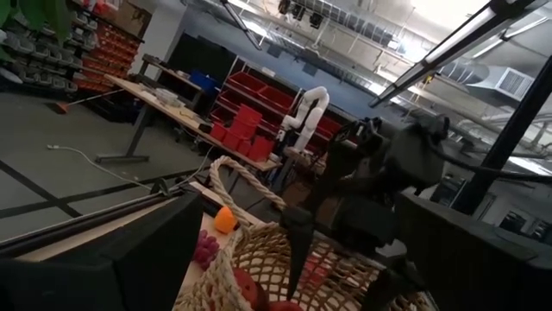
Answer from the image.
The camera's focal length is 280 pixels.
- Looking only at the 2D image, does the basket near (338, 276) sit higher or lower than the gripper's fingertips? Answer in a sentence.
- The basket near (338, 276) is lower in the 2D image.
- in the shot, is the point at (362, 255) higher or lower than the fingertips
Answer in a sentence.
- In the shot, the point at (362, 255) appears lower than the fingertips.
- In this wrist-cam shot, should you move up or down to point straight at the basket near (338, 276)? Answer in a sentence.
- In the wrist camera image, pointing straight at the basket near (338, 276) requires the gripper to move down.
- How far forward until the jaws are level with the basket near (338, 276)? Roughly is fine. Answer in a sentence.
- Depth-wise, along the approach, the basket near (338, 276) lies in front of the fingers by 263 mm.
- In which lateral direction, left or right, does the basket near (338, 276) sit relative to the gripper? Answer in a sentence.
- In the photo, the basket near (338, 276) is found to the right of the gripper.
